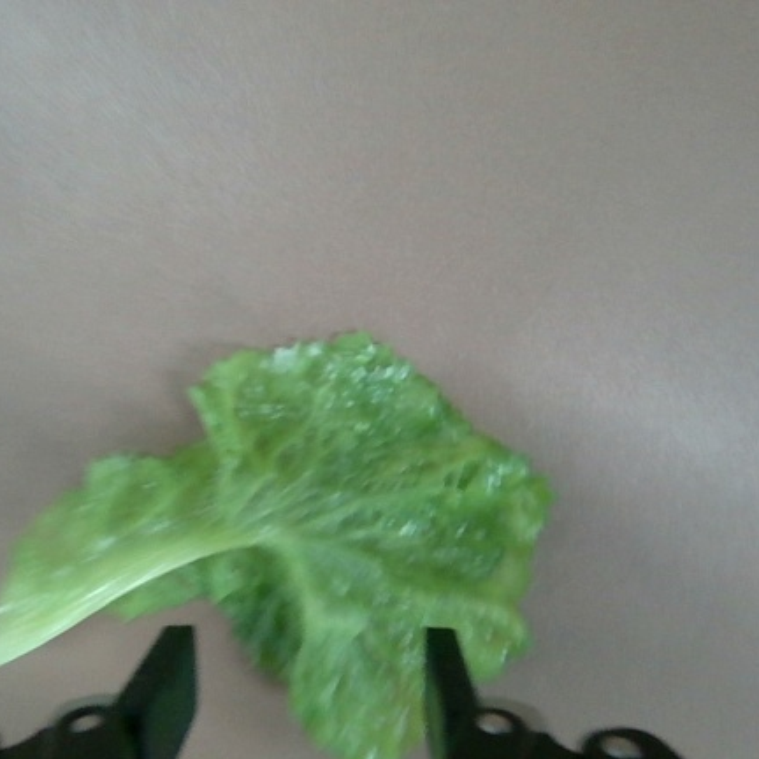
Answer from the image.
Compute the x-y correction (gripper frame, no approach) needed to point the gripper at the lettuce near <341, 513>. Right 0.8 centimeters, up 3.5 centimeters.
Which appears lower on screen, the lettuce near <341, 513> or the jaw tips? The jaw tips.
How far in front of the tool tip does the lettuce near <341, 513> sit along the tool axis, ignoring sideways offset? Approximately 3.7 centimeters.
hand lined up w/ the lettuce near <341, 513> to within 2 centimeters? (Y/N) N
